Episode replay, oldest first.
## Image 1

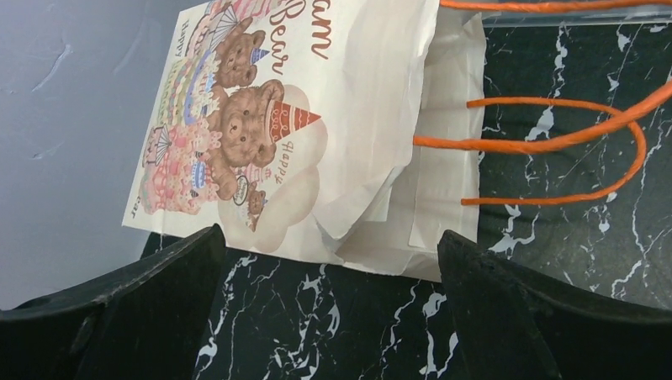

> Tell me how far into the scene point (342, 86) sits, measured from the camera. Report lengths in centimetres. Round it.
20 cm
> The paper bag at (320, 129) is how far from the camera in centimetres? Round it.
21 cm
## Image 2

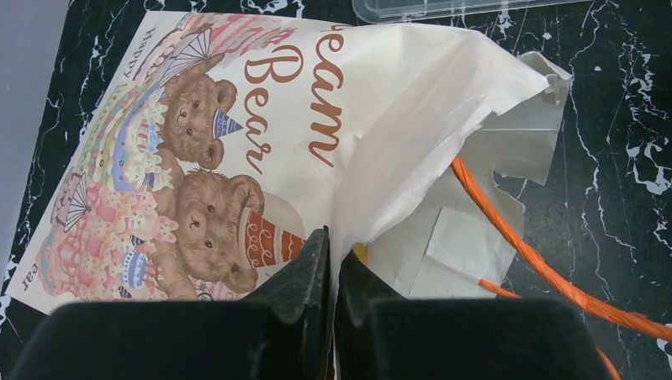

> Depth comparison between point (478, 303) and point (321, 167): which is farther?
point (321, 167)
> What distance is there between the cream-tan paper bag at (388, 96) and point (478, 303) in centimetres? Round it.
11 cm
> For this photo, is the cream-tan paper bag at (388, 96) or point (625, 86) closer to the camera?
the cream-tan paper bag at (388, 96)
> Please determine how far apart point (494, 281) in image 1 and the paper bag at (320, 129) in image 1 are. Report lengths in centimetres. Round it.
14 cm
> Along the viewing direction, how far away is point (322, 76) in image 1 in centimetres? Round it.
21 cm
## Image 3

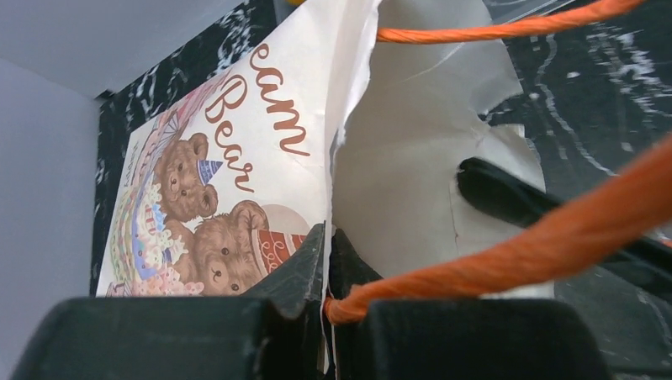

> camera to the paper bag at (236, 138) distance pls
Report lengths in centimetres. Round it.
20 cm
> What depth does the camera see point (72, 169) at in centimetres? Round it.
51 cm
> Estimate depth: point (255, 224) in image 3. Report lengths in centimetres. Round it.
18 cm
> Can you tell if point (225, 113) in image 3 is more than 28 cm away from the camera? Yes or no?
no
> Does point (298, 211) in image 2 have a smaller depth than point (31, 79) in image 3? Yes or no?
yes
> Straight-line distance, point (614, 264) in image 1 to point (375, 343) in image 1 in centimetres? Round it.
18 cm
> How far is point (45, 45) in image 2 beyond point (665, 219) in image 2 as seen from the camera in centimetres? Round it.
14 cm
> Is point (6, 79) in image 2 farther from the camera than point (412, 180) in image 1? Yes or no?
yes
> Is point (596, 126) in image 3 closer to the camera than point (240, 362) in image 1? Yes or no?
yes
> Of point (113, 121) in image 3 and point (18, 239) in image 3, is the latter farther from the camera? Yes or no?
no
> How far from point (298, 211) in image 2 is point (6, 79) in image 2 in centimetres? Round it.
43 cm
